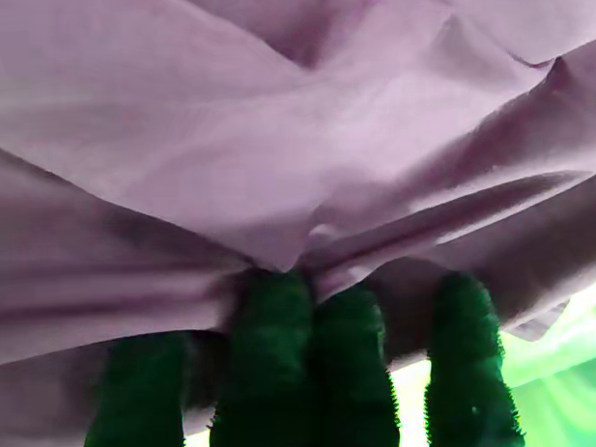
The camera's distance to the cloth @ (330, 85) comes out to 8.8 cm.
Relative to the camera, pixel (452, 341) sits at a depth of 11.6 cm.
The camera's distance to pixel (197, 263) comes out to 11.2 cm.
